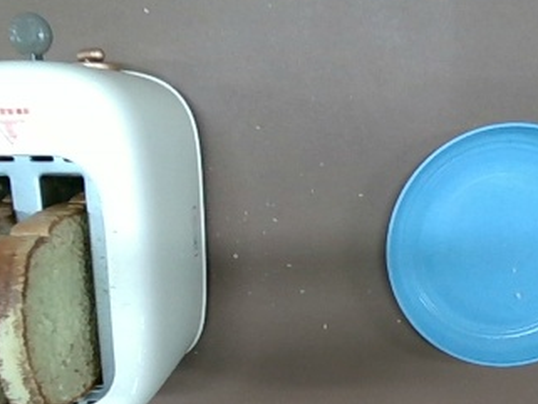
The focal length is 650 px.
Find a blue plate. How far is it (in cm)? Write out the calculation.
Location: (510, 245)
Opposite edges: (509, 123), (509, 366)
Size in the image = 366 - 123 = 243 px
Actual size ≈ 19.9 cm
Depth = focal length * actual size / size in the image = 650 * 19.9 / 243 = 53.2 cm
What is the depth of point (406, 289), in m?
0.535
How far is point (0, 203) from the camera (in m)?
0.373
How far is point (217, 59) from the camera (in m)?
0.501
